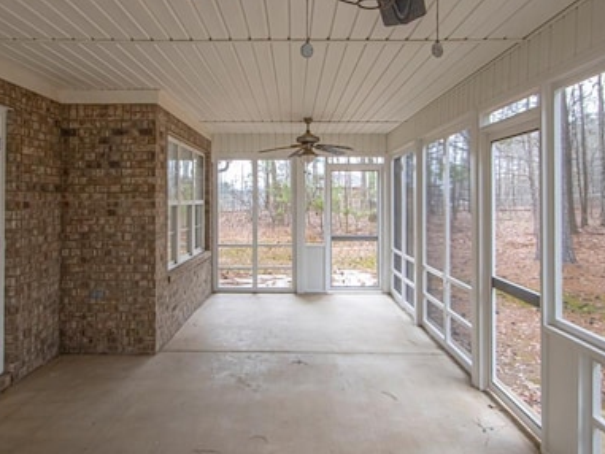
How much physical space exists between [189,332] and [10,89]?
302cm

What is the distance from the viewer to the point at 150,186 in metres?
3.98

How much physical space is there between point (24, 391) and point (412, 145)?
4664 millimetres

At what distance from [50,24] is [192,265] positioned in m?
3.57

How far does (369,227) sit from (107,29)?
516 cm

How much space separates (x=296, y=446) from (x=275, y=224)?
4.38 meters

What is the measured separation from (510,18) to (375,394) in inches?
109

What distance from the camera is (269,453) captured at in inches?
102

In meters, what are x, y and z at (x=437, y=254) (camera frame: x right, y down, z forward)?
(1.45, 0.28, 4.56)

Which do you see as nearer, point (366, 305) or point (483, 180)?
point (483, 180)

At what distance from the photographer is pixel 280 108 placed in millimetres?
4795

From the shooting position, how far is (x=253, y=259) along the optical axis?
6.83m

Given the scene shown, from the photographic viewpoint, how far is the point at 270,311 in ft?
18.8

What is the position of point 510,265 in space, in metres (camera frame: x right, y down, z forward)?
(1.50, 0.27, 3.08)

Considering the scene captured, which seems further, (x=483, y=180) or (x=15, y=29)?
(x=483, y=180)

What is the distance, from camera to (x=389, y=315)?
5.63 meters

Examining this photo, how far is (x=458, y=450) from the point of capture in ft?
8.76

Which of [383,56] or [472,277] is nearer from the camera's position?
[383,56]

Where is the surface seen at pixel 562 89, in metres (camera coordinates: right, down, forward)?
(1.50, -0.80, 2.39)

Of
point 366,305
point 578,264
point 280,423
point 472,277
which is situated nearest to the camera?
point 578,264

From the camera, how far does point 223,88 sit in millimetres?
3850

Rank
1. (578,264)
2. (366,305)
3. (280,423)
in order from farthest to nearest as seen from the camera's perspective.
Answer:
(366,305) → (280,423) → (578,264)

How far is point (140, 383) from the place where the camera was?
347 cm
